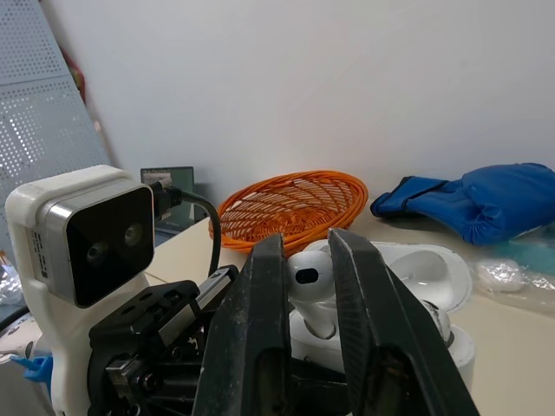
The distance from the camera to point (124, 387) is 12 centimetres.
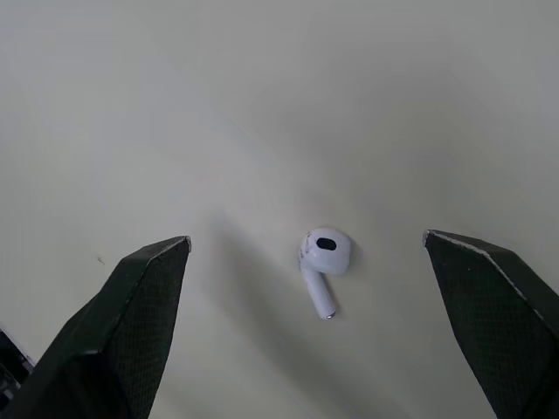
The distance from the camera to point (146, 280) is 7 centimetres.
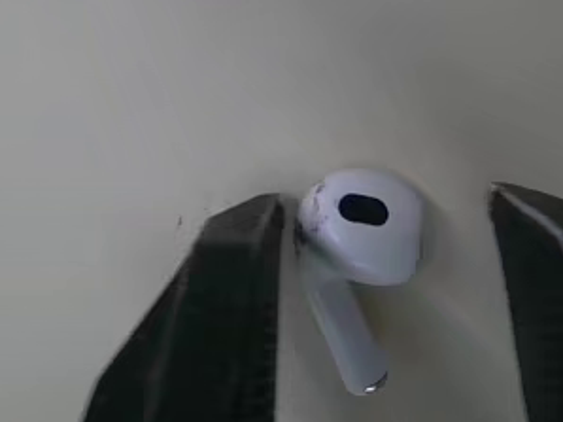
The distance from the camera to point (492, 148) is 10 centimetres.
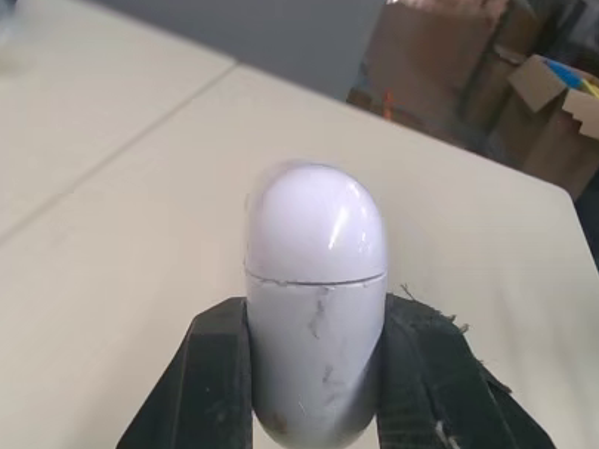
The distance from the camera to point (456, 362) is 7 centimetres.
